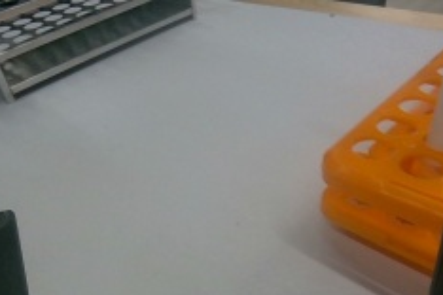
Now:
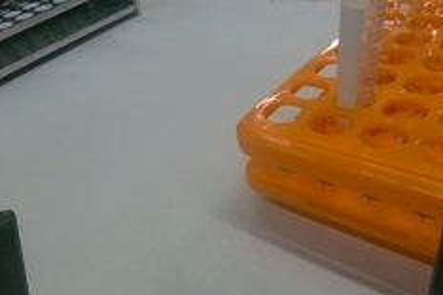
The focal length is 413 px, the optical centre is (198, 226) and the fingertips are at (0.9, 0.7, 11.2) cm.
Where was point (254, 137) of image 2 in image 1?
[337, 167]
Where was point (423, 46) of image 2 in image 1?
out of view
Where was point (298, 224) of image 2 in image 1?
[369, 257]
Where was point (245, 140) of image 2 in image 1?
[328, 169]
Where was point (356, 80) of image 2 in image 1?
out of view
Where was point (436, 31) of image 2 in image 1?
out of view
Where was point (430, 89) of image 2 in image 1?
out of view
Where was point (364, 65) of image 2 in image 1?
out of view
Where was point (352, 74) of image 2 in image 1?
out of view
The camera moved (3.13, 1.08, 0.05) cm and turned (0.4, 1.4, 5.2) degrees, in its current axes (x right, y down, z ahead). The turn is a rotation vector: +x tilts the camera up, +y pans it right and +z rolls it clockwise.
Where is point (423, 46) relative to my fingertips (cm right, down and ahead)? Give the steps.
Same point in image 1: out of view, so can't triangulate
Depth: about 20.7 cm
Right of the camera = (x - centre x) * depth / focal length = (423 - 198) * 20.7 / 413 = 11.3 cm
Down from the camera = (y - centre y) * depth / focal length = (46 - 226) * 20.7 / 413 = -9.0 cm
From the fingertips = (right, down, depth) - fingertips = (11.3, -9.0, 20.7) - (0.9, 0.7, 11.2) = (10.4, -9.7, 9.5) cm
Would the fingertips close on that exact spot? no
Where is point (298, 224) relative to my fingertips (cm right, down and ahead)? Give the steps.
Same point in image 1: (369, 257)
Lens distortion: small
With the camera's turn undone = (369, 257) rotated by (-0.4, -1.4, -5.2) degrees = (360, 245)
Parallax in x = 360 - 298 = 62 px
Pixels from centre = 360 - 198 = 162 px
Depth = (focal length * move right - pixels from centre * move ahead) / parallax = (413 * 3.13 - 162 * 0.05) / 62 = (1292.69 - 8.1) / 62 = 1284.59 / 62 = 20.7 cm
Right of the camera = (x - centre x) * depth / focal length = (298 - 198) * 20.7 / 413 = 5.0 cm
Down from the camera = (y - centre y) * depth / focal length = (224 - 226) * 20.7 / 413 = -0.1 cm
From the fingertips = (right, down, depth) - fingertips = (5.0, -0.1, 20.7) - (0.9, 0.7, 11.2) = (4.1, -0.8, 9.5) cm
Would the fingertips close on that exact spot? no
